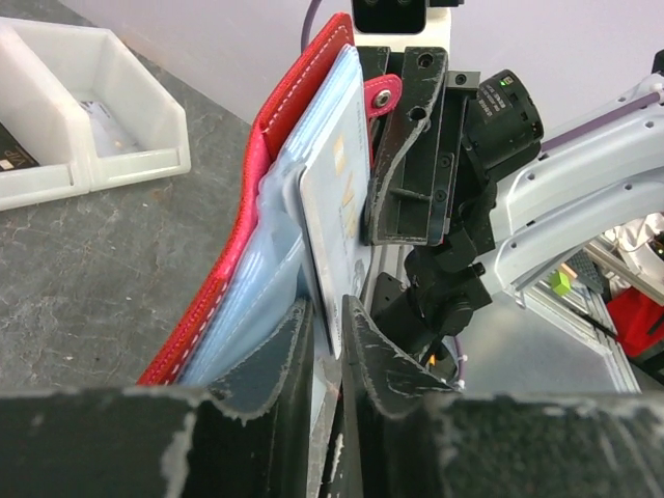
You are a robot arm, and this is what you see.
Who is nearer to the camera, point 488,156 or point 240,87? Answer: Point 488,156
How far is point 63,117 from where the picture was taken? Answer: 15.1 in
What distance separates point 23,284 from the camera? Answer: 13.7 in
Quick one: depth of point 659,353? Answer: 111.9 in
Say the depth of point 346,245. Answer: 6.0 in
depth of point 264,221 Answer: 4.0 in
